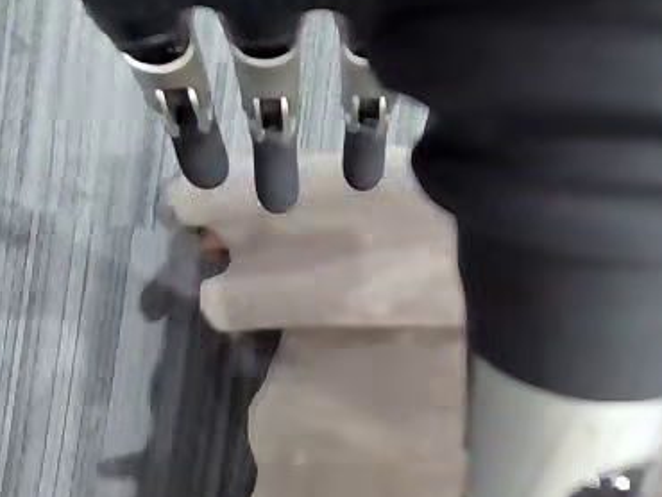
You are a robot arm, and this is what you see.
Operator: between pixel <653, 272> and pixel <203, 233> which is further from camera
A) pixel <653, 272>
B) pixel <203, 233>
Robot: B)
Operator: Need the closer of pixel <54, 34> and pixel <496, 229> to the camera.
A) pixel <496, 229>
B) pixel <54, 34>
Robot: A)
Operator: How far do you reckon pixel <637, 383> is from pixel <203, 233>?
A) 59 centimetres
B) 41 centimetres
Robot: A)
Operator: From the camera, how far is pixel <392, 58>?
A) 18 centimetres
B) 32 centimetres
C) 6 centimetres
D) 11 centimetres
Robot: C)
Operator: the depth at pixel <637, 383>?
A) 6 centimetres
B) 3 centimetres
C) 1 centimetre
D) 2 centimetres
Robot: A)
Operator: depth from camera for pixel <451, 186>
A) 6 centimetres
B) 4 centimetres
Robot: A)
